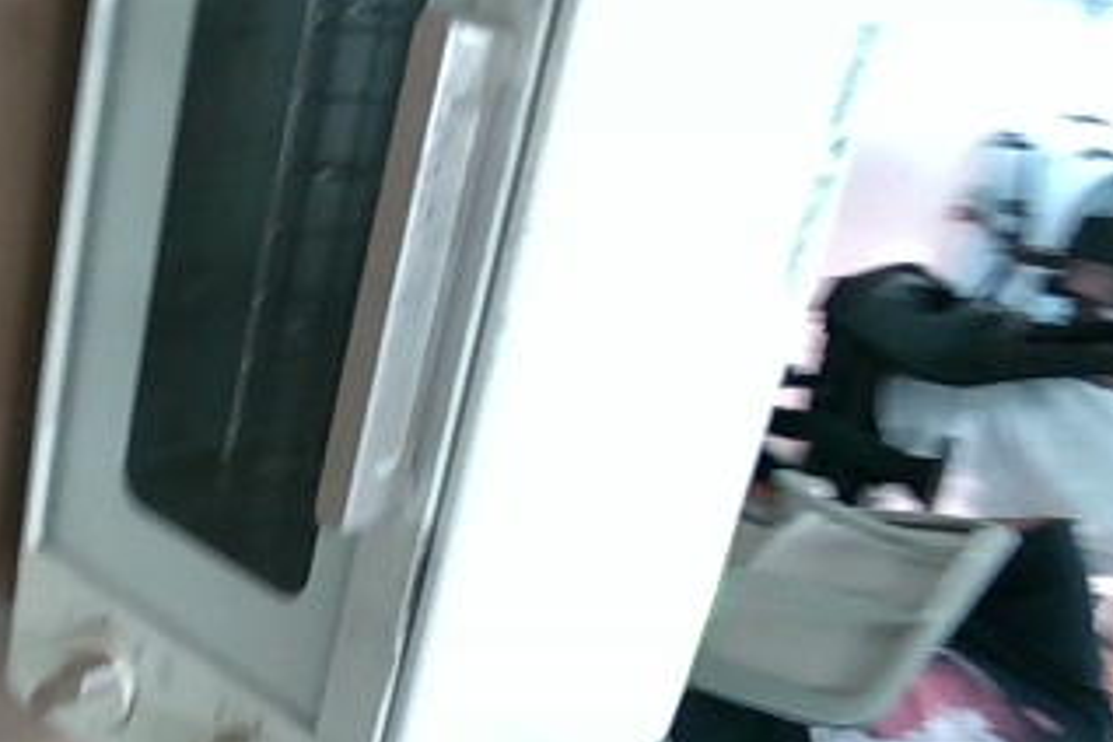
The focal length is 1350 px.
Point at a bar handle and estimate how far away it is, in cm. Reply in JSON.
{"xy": [404, 274], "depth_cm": 33.3}
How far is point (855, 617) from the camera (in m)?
1.548
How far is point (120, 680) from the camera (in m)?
0.458
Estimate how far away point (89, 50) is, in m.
0.433
